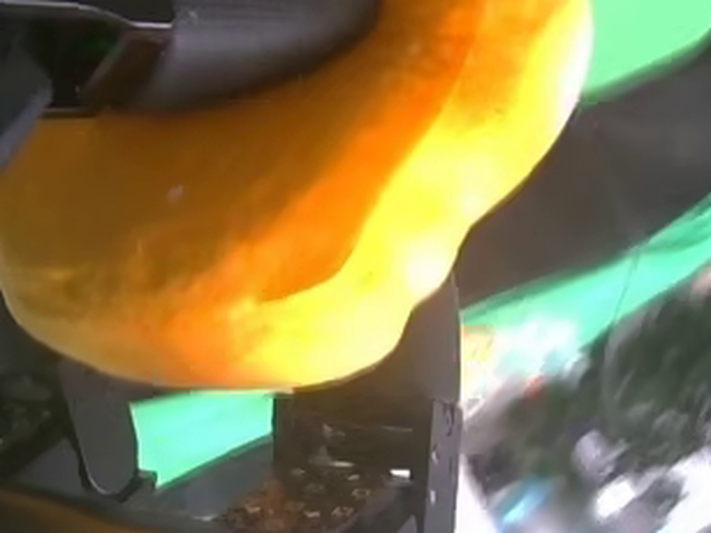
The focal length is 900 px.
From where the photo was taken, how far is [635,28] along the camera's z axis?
77.1 centimetres

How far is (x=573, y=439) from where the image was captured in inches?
50.18

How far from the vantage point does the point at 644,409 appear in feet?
14.221

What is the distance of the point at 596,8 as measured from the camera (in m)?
0.706

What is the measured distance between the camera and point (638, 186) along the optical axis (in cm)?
114.5

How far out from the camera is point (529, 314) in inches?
44.70

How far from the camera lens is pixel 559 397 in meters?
1.299

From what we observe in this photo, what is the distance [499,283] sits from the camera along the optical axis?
3.445 ft
